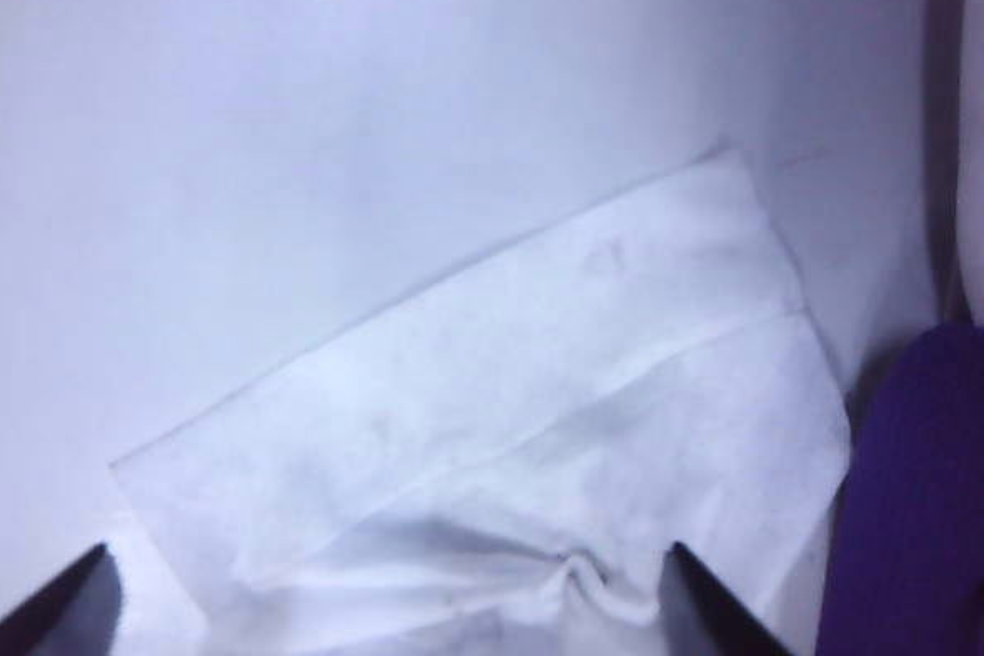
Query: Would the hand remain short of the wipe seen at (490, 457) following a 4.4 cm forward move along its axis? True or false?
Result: true
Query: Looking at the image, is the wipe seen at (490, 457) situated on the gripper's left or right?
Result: right
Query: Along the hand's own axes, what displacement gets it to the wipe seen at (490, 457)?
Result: right: 1.4 cm, down: 5.0 cm, forward: 6.3 cm
